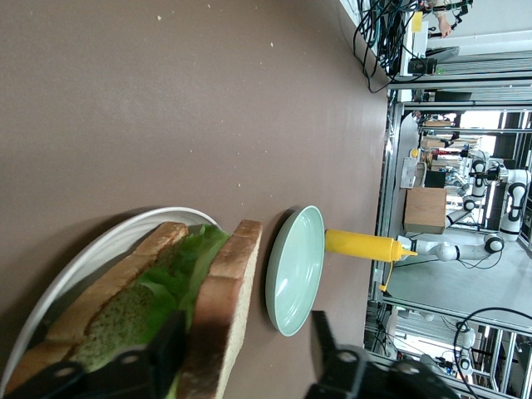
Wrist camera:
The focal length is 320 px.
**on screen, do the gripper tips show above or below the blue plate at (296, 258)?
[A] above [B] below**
B

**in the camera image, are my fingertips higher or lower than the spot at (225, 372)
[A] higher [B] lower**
A

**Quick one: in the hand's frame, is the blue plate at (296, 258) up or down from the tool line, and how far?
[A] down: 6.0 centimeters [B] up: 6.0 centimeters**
A

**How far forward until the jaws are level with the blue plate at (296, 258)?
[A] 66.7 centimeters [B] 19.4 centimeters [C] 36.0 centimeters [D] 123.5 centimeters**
C

